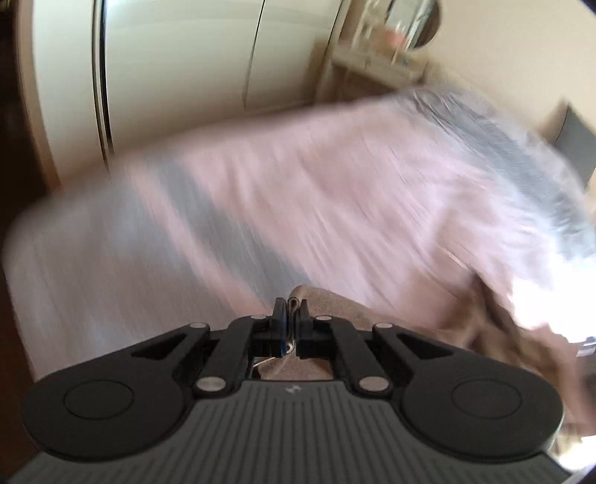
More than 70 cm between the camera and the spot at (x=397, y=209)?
Nope.

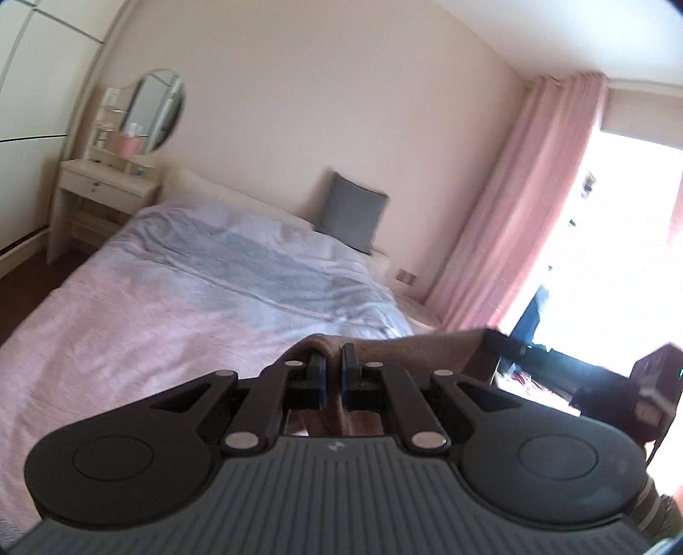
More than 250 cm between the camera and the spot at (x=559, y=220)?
Nope.

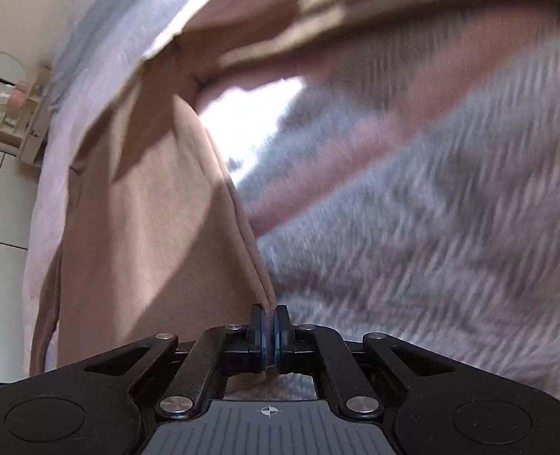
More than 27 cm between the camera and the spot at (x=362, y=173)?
Nope.

